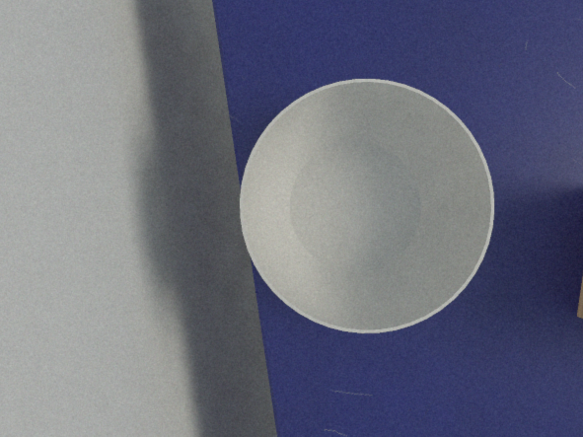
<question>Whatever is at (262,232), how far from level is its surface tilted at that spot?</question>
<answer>65°</answer>
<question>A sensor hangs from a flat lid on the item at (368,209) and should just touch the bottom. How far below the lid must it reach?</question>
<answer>5.0 centimeters</answer>
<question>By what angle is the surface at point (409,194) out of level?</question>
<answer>0°</answer>
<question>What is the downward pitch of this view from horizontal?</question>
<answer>89°</answer>
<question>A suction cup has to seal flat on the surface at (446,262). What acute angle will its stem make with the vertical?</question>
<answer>68°</answer>
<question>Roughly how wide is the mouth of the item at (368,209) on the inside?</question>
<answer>11.8 centimeters</answer>
